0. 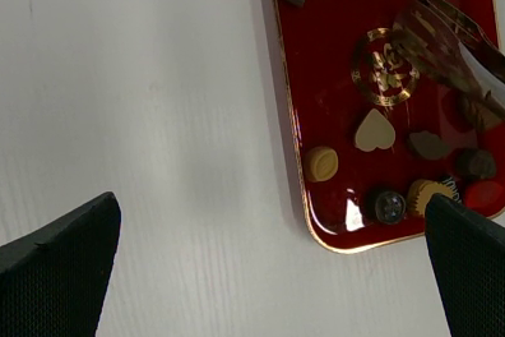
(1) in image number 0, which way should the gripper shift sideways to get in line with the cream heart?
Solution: right
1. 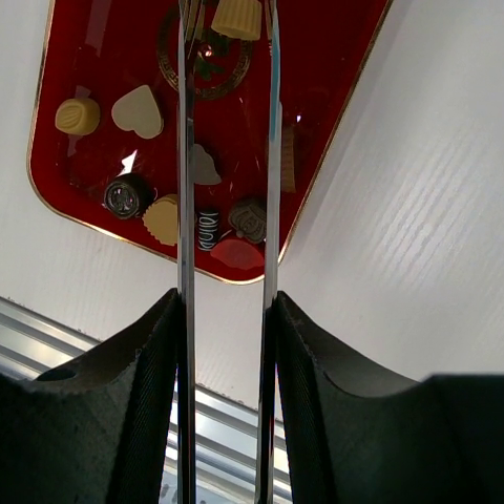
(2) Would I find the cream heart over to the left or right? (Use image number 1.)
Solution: left
